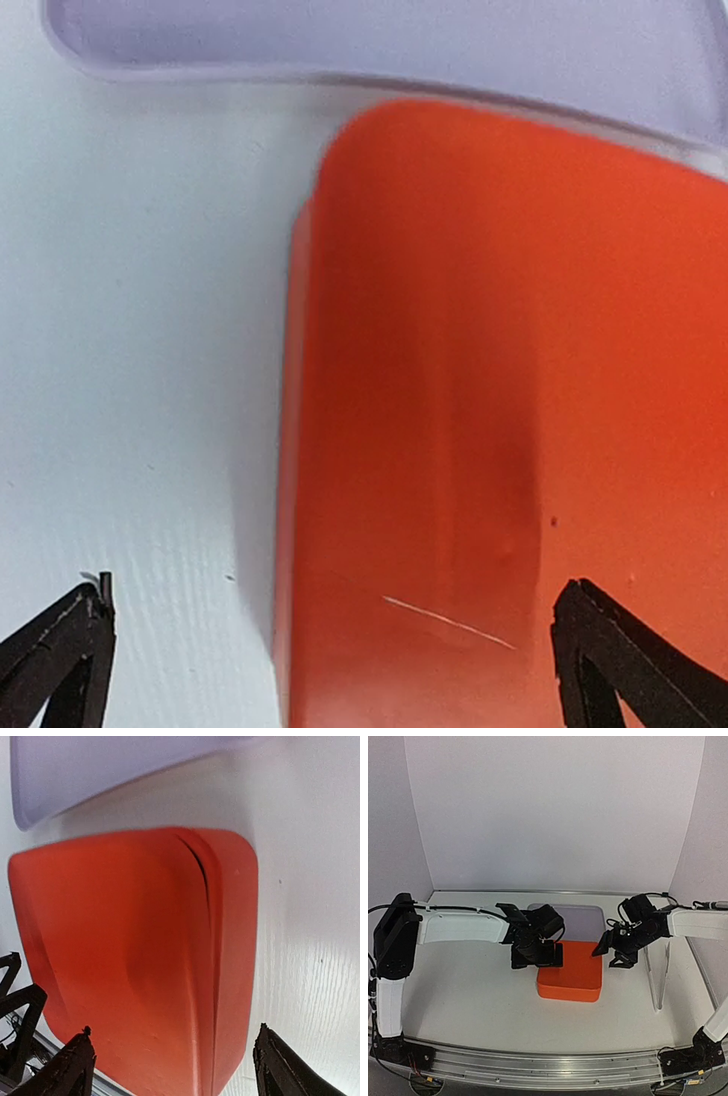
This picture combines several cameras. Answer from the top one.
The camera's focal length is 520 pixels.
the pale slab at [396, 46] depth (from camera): 15.2 centimeters
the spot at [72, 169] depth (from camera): 13.3 centimeters
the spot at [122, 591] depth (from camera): 14.5 centimeters
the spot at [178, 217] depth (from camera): 14.2 centimeters
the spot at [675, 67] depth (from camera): 18.4 centimeters
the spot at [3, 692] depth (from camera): 5.2 centimeters
